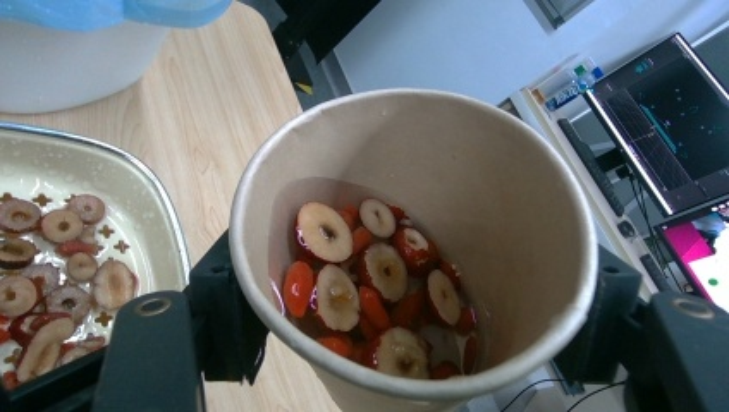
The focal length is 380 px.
Measured from the camera, the farther of the cup at [413, 162] and the point at [382, 62] is the point at [382, 62].
The point at [401, 81] sits 64.1 in from the camera.
The point at [372, 330] is at a depth of 3.7 in.
From the lens, the point at [344, 323] is about 3.6 in away.
